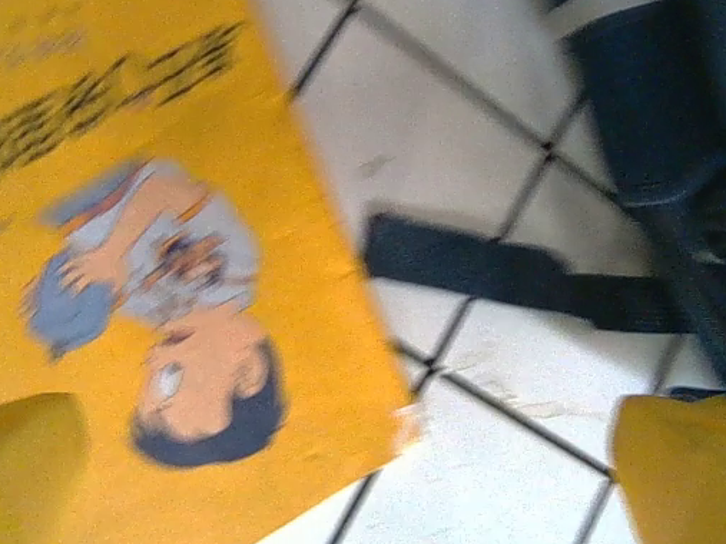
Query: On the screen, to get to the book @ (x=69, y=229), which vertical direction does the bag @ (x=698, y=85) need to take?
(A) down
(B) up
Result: (A)
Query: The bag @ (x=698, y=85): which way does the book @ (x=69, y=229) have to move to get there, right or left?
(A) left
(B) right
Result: (B)
